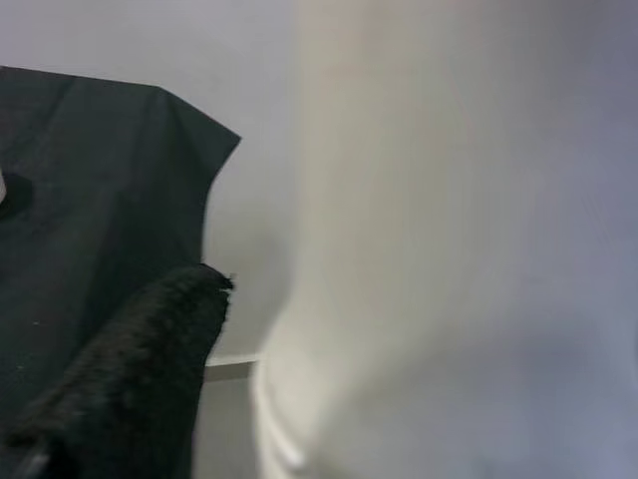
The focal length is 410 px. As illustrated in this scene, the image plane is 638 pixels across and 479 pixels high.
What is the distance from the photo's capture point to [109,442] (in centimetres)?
5.4

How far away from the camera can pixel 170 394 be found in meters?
0.065

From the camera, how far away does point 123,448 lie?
0.182 feet

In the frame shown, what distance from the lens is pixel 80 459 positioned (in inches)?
1.97

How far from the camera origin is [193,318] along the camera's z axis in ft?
0.250

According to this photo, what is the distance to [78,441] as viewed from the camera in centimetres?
5.1

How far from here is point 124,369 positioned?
0.196 ft

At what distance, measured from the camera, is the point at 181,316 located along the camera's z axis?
0.243 ft

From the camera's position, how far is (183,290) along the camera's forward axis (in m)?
0.080
